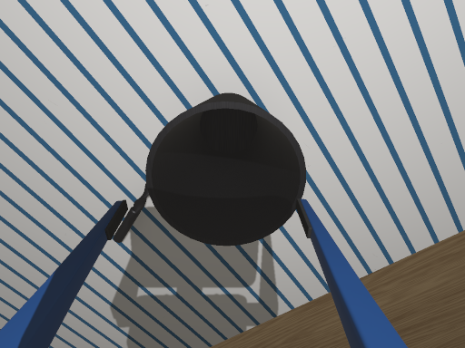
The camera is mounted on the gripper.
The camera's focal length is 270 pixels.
how far forward must the claw go to be level with the cup at (x=225, y=172)
=> 75 millimeters
distance left right from fingers to the drill bit at (x=131, y=217)?
=> Left by 89 millimeters
Give me the in-plane correction for aiming the gripper at point (x=314, y=16).
=> Right by 74 millimeters, up by 88 millimeters
Tell me the distance from the viewpoint to the drill bit at (x=131, y=217).
=> 267 millimeters
